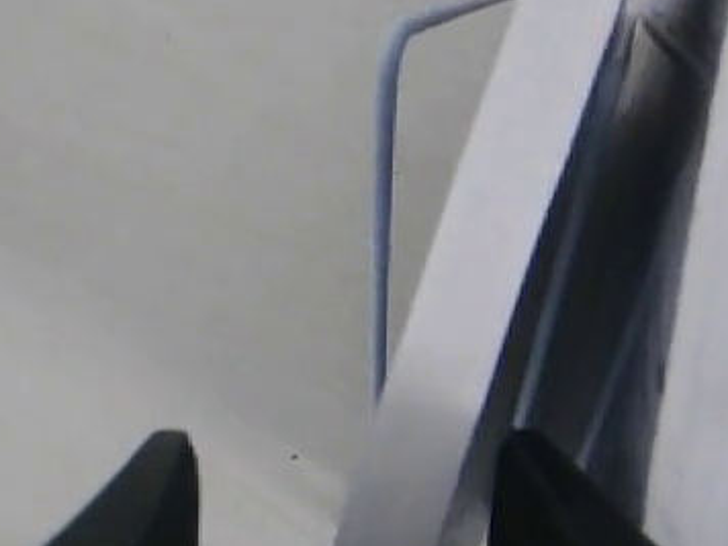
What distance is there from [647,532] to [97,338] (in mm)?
268

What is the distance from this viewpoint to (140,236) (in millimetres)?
344

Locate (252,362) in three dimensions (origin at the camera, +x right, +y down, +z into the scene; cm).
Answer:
(-3.7, 2.9, 33.1)

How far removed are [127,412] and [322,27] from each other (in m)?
0.146

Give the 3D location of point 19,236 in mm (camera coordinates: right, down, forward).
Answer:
(-120, -13, 350)

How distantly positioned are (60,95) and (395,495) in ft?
0.944

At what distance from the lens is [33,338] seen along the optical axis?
343mm

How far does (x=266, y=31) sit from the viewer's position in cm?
34.8

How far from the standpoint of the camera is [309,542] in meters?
0.320

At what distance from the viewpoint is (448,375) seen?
109 mm

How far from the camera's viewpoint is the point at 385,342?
0.323m

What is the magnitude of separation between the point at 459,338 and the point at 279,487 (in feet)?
0.741

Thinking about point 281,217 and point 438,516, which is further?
point 281,217

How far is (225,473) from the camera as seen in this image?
1.073 ft

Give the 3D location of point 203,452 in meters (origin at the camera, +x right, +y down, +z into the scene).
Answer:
(-0.052, 0.058, 0.329)

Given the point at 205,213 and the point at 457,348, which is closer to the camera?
the point at 457,348

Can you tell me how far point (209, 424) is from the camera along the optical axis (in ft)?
1.083

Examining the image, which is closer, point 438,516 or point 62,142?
point 438,516

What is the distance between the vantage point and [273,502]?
32.4cm

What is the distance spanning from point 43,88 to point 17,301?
7.6cm

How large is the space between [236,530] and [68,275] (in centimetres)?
10.3
